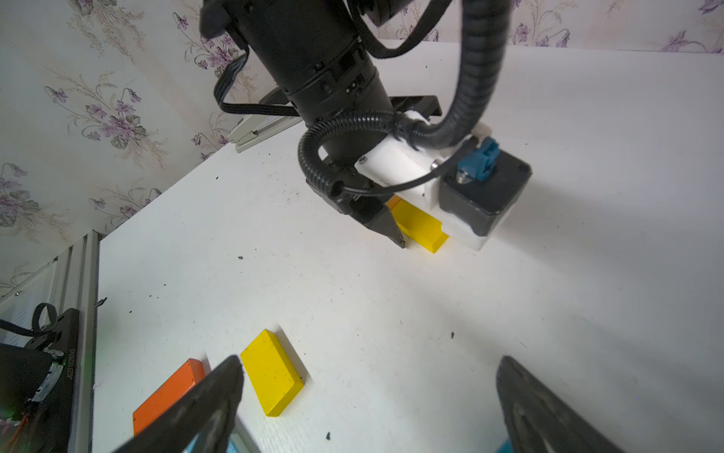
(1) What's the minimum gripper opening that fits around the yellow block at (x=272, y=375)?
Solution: Probably around 3.5 centimeters.
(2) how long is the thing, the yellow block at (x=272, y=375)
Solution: Somewhere around 6.0 centimeters.
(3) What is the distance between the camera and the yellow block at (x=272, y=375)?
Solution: It's roughly 20.9 centimeters from the lens.
